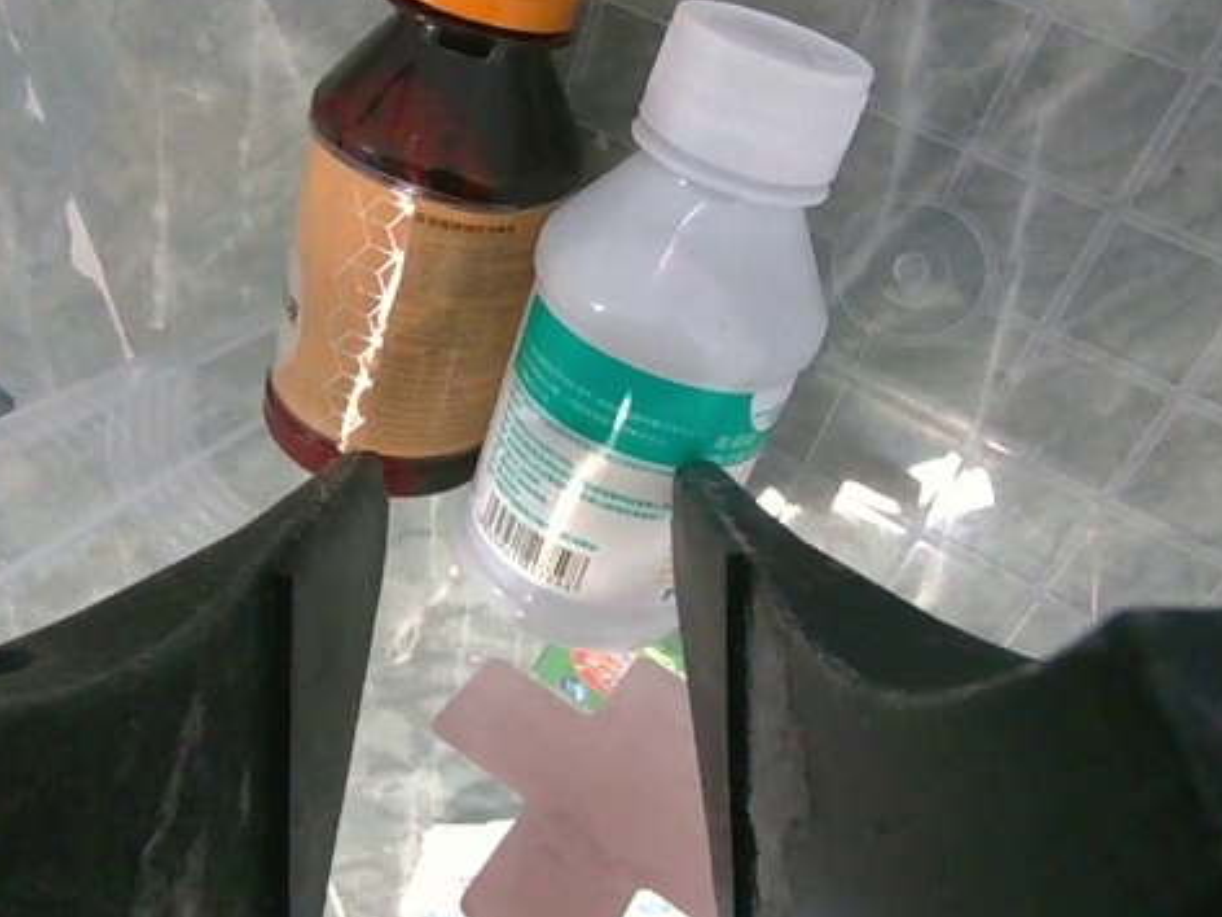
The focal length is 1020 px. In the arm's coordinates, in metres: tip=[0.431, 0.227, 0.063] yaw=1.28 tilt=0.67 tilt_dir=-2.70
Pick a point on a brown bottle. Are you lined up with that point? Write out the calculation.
Brown bottle: at (441, 156)
Where the gripper would land if lowered straight down: (562, 451)
Gap right in the image ≈ -0.022 m
Gap up in the image ≈ 0.041 m
Image right, in the arm's axes = (cos(yaw), sin(yaw)) = (cos(1.28), sin(1.28)) = (0.287, 0.958)
Image up, in the arm's axes = (-sin(yaw), cos(yaw)) = (-0.958, 0.287)
Move = gap right * image right + gap up * image up = -0.022 * (0.287, 0.958) + 0.041 * (-0.958, 0.287) = (-0.046, -0.009) m
New position = tip + move = (0.431, 0.227) + (-0.046, -0.009) = (0.385, 0.218) m
Distance to move = sqrt((-0.046)^2 + (-0.009)^2) = 0.047 m
Lined up (within 0.02 m)? 0.047 >= 0.02, so no
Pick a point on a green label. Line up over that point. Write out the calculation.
Green label: at (656, 420)
Where the gripper would land if lowered straight down: (562, 451)
Gap right in the image ≈ 0.015 m
Gap up in the image ≈ 0.008 m
Image right, in the arm's axes = (cos(yaw), sin(yaw)) = (cos(1.28), sin(1.28)) = (0.287, 0.958)
Image up, in the arm's axes = (-sin(yaw), cos(yaw)) = (-0.958, 0.287)
Move = gap right * image right + gap up * image up = 0.015 * (0.287, 0.958) + 0.008 * (-0.958, 0.287) = (-0.003, 0.017) m
New position = tip + move = (0.431, 0.227) + (-0.003, 0.017) = (0.428, 0.244) m
Distance to move = sqrt((-0.003)^2 + 0.017^2) = 0.017 m
Already lined up (within 0.02 m)? 0.017 < 0.02, so yes
